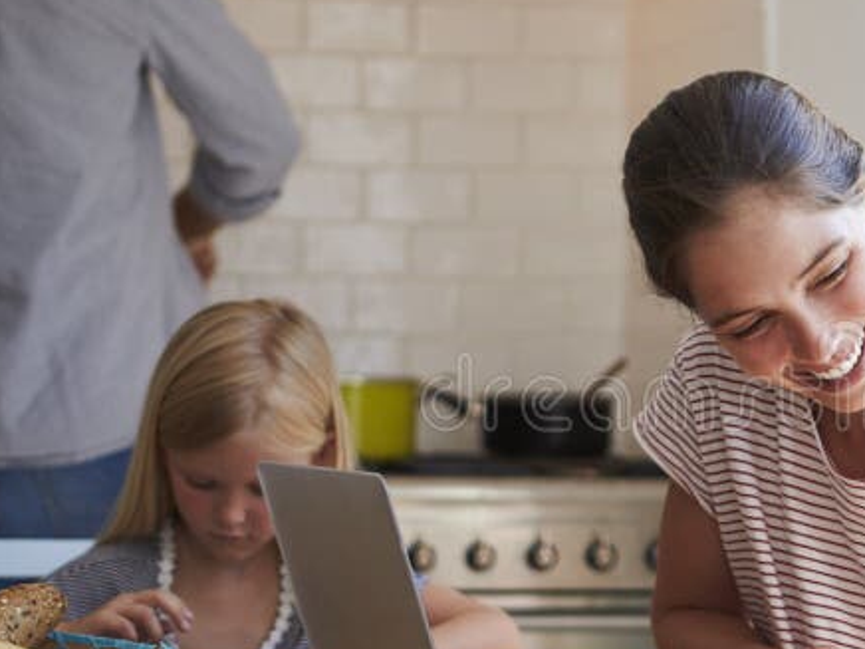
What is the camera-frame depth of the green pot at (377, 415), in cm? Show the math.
Edge pixels: (381, 376), (381, 464)
Actual size across the view ≈ 18.9 cm
Size in pixels = 464 - 376 = 88 px
Focal length ≈ 1930 px
Distance from the camera = focal length * actual size / size in pixels = 1930 * 18.9 / 88 = 414.5 cm
